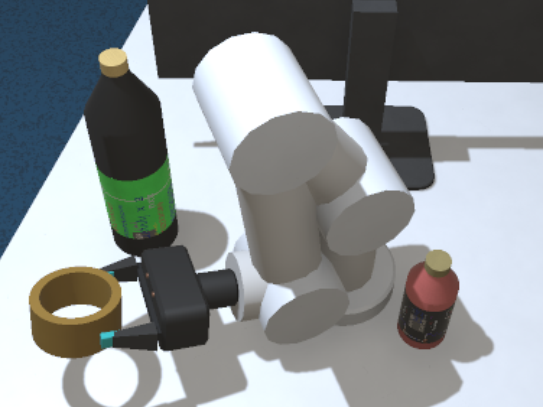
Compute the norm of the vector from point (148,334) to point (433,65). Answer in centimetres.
52.5
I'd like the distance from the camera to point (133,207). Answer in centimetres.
102.7
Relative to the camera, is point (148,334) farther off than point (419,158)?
no
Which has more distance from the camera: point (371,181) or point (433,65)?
point (433,65)
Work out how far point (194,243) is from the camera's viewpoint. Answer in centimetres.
112.3
